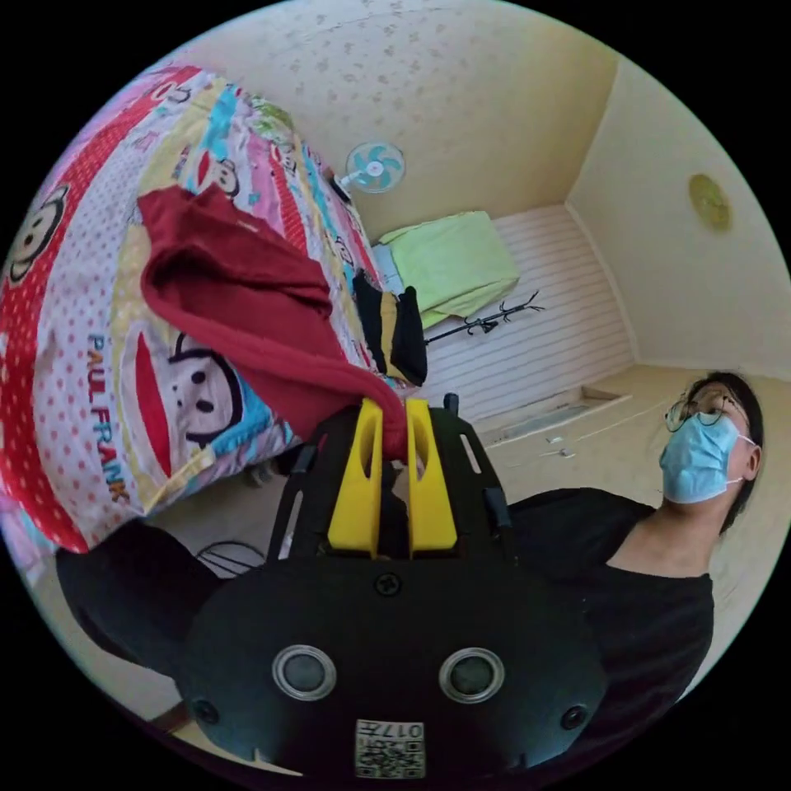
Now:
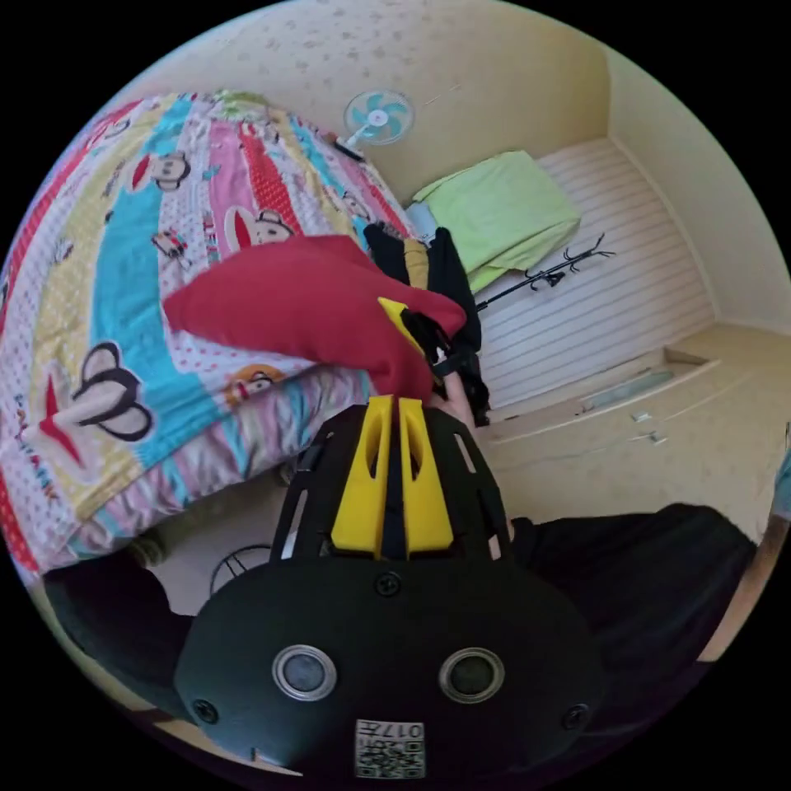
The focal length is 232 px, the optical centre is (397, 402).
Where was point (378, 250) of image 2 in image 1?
[362, 298]
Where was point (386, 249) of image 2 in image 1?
[368, 298]
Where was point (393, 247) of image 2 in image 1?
[373, 297]
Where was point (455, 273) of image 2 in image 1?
[413, 320]
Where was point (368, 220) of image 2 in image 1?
[352, 266]
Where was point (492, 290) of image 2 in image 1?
[433, 331]
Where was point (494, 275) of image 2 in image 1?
[437, 319]
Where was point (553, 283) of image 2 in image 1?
[487, 330]
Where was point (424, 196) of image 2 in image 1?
[389, 240]
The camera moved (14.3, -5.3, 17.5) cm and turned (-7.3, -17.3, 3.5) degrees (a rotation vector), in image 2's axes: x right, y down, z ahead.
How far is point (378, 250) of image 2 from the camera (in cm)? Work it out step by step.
In image 1: (362, 298)
Lens distortion: too large to triangulate
Depth by eye ≈ 62.7 cm
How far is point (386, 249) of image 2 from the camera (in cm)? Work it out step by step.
In image 1: (368, 298)
Lens distortion: too large to triangulate
Depth by eye ≈ 62.6 cm
